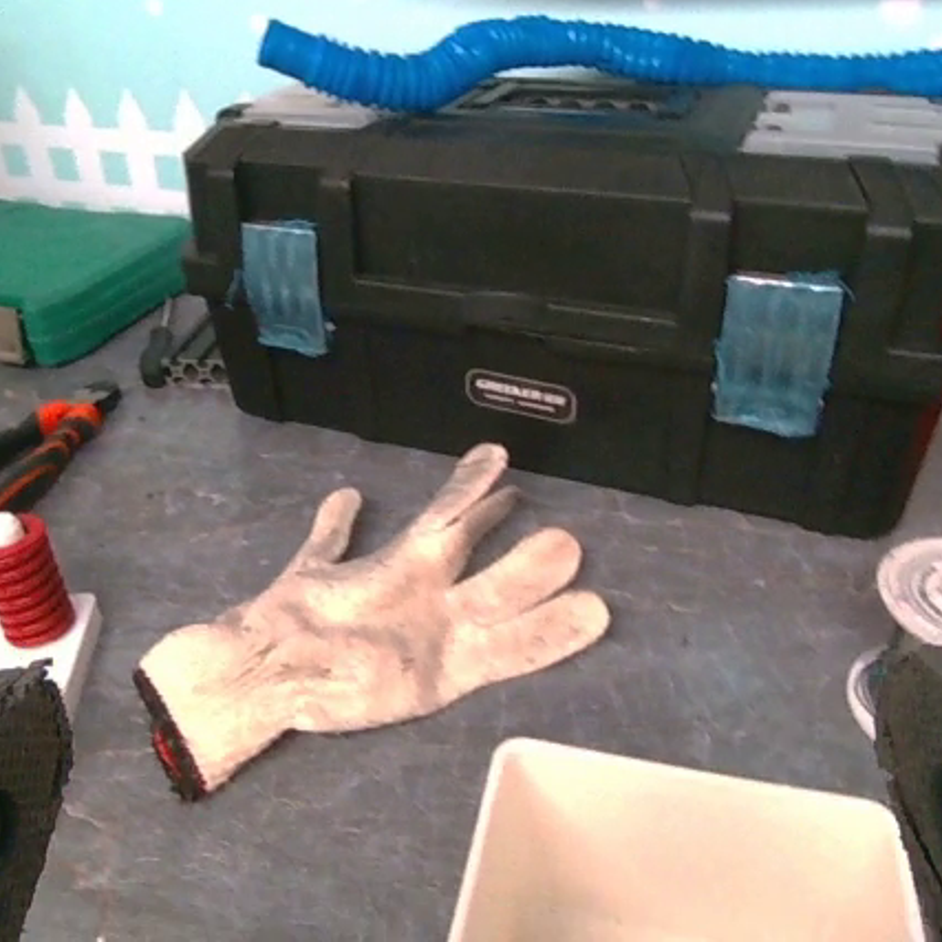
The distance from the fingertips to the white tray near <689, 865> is 17.7 cm.
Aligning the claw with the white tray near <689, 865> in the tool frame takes 6.6 cm to the right and 14.3 cm down.
